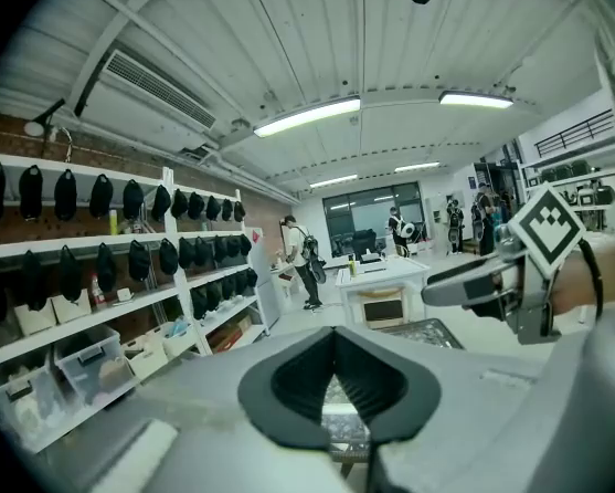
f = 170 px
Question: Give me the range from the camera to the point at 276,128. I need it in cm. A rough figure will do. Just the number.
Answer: 161

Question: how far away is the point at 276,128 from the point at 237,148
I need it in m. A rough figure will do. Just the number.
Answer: 1.17

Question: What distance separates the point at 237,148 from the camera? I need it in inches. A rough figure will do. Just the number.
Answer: 95

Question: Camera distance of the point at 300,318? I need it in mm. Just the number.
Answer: 2461

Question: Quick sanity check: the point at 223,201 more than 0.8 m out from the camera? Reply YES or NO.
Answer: YES.

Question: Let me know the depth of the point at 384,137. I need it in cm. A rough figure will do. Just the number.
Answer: 254

